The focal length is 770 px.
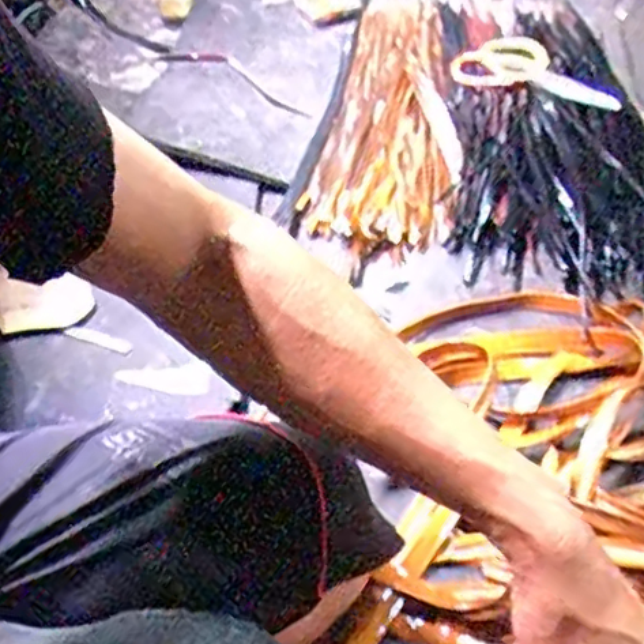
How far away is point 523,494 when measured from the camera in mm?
372

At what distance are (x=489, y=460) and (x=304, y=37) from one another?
0.849m

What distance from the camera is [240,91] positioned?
970 mm

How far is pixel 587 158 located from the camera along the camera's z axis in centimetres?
78.7

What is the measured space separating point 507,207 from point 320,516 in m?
0.435

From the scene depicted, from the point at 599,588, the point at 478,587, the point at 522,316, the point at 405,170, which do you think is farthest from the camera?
the point at 405,170

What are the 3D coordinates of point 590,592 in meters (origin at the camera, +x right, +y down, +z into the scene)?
(0.129, 0.130, 0.366)

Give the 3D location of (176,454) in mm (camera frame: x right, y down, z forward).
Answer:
(-86, 78, 448)

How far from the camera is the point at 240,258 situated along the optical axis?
381mm

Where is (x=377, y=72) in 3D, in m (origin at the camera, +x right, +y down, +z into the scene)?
(0.075, -0.334, 1.035)

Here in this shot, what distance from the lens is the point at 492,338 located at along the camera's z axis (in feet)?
2.201

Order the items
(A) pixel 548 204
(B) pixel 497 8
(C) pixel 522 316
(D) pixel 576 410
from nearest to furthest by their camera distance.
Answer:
(D) pixel 576 410
(C) pixel 522 316
(A) pixel 548 204
(B) pixel 497 8

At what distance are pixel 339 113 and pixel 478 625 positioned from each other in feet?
2.171

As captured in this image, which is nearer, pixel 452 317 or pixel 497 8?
pixel 452 317

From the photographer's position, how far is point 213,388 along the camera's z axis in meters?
0.615

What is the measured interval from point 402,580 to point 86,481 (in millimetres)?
216

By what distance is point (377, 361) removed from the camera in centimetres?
39.1

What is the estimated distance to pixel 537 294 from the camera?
0.678 meters

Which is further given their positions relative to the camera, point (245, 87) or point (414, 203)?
point (245, 87)

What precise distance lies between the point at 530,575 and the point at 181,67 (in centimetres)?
83.4

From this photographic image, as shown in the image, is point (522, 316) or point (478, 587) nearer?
point (478, 587)

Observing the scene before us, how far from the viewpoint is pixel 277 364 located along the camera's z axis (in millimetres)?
389

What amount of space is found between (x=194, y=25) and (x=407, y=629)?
89.0 cm
